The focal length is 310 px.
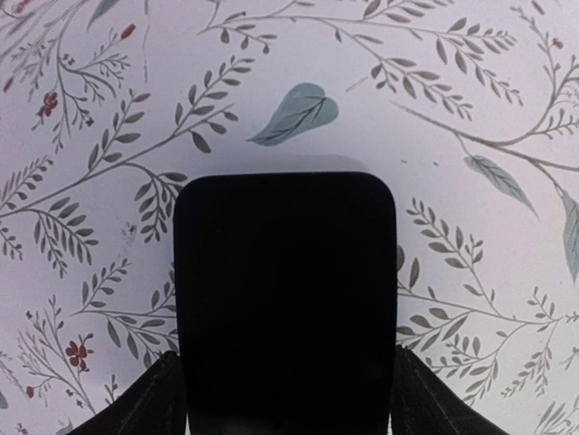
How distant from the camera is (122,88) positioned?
108 millimetres

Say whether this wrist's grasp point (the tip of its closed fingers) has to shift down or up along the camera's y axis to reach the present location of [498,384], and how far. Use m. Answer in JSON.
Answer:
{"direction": "down", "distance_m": 0.018}

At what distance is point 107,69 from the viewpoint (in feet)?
0.357

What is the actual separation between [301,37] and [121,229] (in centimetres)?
9.9

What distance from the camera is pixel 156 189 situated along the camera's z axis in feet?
0.340

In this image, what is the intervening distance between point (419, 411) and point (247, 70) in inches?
4.89

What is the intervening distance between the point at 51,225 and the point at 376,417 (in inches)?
5.82

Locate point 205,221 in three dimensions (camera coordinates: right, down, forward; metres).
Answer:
(-0.025, 0.003, 0.093)

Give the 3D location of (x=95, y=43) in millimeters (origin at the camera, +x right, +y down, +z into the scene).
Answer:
(-90, -80, 111)

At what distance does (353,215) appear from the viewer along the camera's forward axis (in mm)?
92

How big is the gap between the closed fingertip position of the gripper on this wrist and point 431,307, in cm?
5.4

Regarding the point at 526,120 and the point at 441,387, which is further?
the point at 526,120

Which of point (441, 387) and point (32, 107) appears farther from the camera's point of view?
point (32, 107)

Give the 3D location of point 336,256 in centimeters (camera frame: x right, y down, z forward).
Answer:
(1.5, 1.3, 9.1)

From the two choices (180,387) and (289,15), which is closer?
(180,387)

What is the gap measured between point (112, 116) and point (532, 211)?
0.173 meters

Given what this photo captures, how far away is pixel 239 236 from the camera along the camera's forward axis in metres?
0.092

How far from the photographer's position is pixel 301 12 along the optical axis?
106 mm

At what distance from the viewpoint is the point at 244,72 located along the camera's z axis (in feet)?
0.345

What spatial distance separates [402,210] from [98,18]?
163 mm

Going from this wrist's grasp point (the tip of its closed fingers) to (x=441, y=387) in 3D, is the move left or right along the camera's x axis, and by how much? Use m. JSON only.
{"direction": "right", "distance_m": 0.041}

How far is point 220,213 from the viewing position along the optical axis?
3.66 inches

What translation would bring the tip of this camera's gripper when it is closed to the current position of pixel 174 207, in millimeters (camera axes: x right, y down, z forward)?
(-36, -54, 1)

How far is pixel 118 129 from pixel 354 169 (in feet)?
0.297

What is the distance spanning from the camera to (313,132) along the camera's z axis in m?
0.102
